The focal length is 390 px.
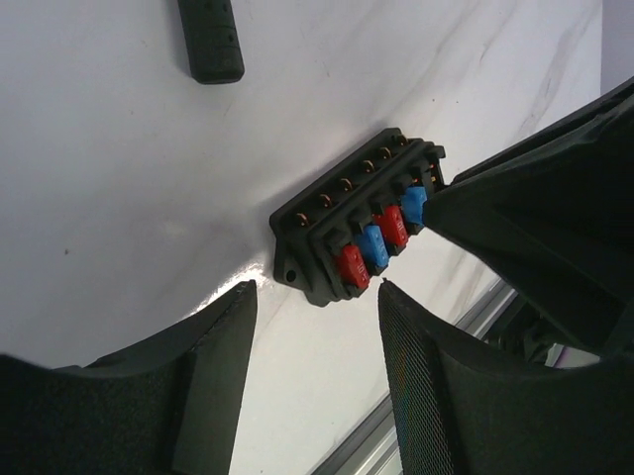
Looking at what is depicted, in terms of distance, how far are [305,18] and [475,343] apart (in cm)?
15.3

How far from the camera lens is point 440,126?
0.251m

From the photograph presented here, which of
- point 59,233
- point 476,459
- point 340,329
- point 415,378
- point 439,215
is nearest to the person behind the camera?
point 476,459

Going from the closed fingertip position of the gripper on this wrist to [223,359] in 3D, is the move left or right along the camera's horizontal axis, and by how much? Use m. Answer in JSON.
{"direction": "left", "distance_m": 0.019}

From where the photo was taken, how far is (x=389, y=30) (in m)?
0.208

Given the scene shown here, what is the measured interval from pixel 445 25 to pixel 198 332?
242 mm

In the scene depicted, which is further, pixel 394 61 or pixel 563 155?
pixel 394 61

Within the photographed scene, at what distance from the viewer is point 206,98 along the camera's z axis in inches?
5.72

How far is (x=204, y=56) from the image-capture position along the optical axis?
13.0 cm

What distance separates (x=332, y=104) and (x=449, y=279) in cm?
16.1

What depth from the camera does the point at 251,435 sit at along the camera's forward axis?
0.586 ft

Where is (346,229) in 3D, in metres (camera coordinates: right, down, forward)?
(0.012, -0.004, 0.163)

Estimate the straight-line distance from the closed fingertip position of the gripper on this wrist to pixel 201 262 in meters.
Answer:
0.040

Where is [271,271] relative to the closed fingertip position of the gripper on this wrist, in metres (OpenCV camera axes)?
(-0.014, -0.003, 0.025)

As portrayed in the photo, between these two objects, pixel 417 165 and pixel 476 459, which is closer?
pixel 476 459

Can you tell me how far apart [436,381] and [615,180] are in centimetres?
7.3

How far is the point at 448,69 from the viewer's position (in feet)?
0.818

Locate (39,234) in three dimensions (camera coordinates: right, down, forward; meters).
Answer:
(-0.084, -0.002, 0.116)

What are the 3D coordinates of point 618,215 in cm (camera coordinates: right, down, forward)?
(8.2, -0.7, 10.4)

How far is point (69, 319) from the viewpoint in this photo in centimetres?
12.4

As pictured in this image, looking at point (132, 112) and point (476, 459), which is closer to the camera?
point (476, 459)

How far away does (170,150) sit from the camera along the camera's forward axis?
139mm

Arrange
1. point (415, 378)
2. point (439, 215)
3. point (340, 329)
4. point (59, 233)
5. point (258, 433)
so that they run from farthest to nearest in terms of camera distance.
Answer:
point (340, 329), point (258, 433), point (439, 215), point (59, 233), point (415, 378)

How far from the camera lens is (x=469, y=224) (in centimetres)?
14.5

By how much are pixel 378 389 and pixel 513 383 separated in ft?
0.689

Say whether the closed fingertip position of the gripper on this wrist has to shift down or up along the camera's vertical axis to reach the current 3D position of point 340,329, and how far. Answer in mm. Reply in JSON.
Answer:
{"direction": "down", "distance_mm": 31}

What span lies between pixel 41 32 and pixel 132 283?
0.264ft
